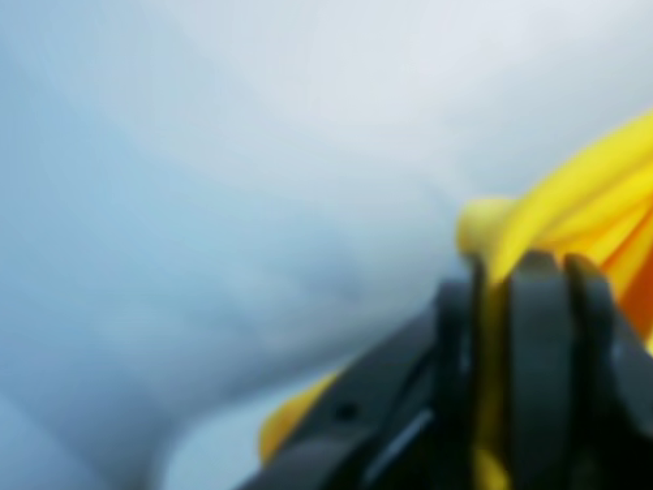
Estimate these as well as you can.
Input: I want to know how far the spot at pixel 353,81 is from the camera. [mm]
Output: 648 millimetres
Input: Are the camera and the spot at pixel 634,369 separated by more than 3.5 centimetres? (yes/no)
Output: Yes
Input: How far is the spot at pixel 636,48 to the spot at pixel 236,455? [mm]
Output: 530 millimetres
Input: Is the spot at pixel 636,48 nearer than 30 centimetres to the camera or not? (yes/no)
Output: No
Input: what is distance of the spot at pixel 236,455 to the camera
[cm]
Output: 71.6 centimetres
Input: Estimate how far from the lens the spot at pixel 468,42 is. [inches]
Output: 24.1 inches
